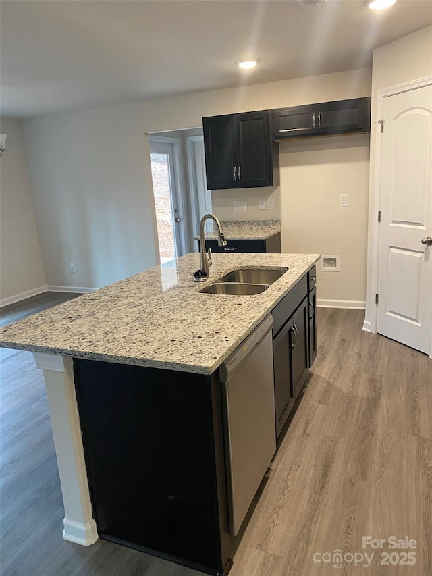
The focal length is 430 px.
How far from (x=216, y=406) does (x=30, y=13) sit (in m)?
2.46

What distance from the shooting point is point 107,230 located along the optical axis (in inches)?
228

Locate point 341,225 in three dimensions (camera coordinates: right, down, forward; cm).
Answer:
(134, -67, 459)

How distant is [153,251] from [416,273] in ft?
10.6

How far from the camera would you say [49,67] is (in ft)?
11.6

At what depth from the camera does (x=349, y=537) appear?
1.79 metres

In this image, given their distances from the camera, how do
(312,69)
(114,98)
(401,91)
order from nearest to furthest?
(401,91)
(312,69)
(114,98)

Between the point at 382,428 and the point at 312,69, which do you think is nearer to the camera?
the point at 382,428

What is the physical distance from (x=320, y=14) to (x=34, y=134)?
449cm

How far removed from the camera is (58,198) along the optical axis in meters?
5.99

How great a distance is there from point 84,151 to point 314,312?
159 inches

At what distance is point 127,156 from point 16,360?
2.83 metres

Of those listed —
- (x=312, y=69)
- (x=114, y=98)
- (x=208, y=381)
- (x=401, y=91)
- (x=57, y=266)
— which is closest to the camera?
(x=208, y=381)

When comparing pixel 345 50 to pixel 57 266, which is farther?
pixel 57 266

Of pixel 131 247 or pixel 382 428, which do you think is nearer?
pixel 382 428

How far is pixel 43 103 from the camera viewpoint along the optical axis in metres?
4.95

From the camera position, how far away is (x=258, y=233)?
4.60 metres

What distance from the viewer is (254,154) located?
14.6 ft

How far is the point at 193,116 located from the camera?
4.91 m

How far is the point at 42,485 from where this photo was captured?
2.24 metres

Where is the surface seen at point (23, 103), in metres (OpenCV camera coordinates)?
(-2.18, -2.08, 4.88)

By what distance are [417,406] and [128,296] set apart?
6.32ft

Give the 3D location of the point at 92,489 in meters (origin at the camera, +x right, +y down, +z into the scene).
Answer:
(-0.52, 0.85, 1.82)
